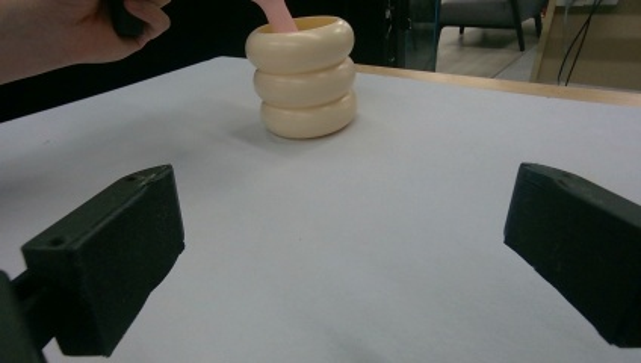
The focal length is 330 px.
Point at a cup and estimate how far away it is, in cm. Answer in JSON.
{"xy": [304, 74], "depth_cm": 29.1}
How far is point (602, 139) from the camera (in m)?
0.265
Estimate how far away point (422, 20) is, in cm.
174.0
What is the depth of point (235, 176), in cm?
28.5
